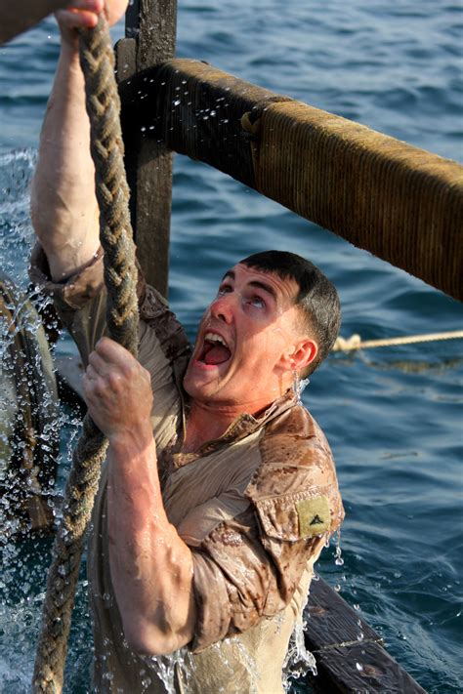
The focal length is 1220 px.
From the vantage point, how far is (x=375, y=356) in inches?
267

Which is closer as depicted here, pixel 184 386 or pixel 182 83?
pixel 184 386

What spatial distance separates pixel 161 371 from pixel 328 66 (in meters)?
9.29

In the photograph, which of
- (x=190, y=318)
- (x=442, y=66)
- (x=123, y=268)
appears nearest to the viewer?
(x=123, y=268)

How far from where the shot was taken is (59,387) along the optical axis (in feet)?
16.5

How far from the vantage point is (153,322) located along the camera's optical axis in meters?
3.04

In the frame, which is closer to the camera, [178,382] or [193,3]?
[178,382]

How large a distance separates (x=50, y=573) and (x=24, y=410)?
1607 mm

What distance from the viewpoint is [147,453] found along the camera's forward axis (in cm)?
235

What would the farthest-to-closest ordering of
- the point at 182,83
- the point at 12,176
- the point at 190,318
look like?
the point at 190,318
the point at 12,176
the point at 182,83

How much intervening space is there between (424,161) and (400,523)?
8.90ft

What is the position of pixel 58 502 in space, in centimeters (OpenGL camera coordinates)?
(-63, -56, -441)

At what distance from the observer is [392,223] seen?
2.72 metres

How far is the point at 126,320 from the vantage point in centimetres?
233

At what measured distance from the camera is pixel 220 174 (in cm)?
936

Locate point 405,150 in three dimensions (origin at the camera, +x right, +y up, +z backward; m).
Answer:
(0.40, 0.45, -2.77)

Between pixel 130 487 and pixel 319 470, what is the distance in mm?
476

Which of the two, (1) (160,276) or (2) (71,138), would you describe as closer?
(2) (71,138)

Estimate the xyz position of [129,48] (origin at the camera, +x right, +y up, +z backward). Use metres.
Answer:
(-0.32, 0.93, -3.80)

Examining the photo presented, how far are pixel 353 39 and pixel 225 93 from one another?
954cm

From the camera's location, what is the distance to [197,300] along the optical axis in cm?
707

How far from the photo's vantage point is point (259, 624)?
8.95ft

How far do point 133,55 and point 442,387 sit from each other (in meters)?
3.27
